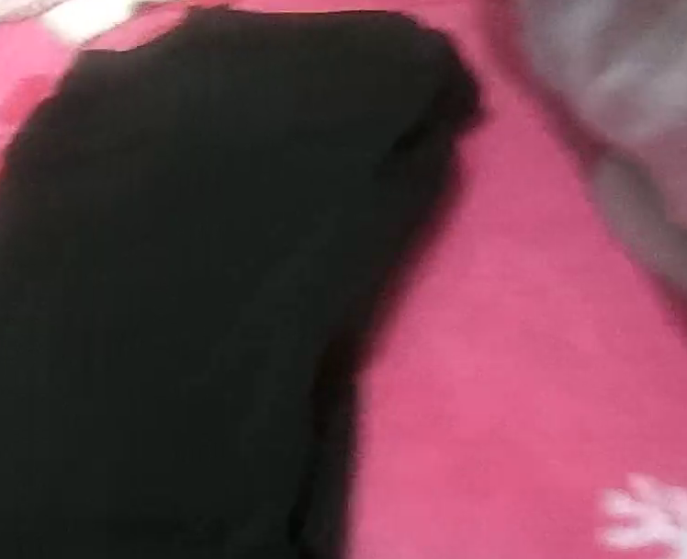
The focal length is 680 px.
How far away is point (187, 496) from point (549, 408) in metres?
0.101

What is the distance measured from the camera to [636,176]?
219 mm

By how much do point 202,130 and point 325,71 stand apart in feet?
0.169

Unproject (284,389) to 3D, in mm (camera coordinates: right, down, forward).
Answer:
(-16, 30, 188)

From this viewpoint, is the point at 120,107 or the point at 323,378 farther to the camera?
the point at 120,107

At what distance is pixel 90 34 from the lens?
0.392 m

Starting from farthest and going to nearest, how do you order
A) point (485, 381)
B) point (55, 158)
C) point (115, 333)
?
point (55, 158)
point (115, 333)
point (485, 381)

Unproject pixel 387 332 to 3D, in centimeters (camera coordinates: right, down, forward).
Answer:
(1.3, 1.6, 20.4)

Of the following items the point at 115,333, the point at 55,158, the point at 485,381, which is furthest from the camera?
the point at 55,158

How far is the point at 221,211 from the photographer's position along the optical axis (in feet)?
0.770

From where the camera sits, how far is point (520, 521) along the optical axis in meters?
0.159

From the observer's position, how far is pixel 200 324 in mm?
209

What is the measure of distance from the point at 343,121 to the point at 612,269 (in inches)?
4.14

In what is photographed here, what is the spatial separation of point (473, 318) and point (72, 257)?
147mm

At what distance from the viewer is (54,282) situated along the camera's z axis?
0.238m

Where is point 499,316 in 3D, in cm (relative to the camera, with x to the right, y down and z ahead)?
(4.6, 1.0, 20.0)

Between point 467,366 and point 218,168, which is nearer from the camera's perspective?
point 467,366

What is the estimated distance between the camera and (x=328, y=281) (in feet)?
0.677

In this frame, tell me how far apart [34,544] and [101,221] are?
0.394ft

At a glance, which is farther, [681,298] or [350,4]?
[350,4]

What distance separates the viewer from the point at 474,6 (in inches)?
11.98

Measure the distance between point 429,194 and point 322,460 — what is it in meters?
0.095

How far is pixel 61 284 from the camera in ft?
0.777
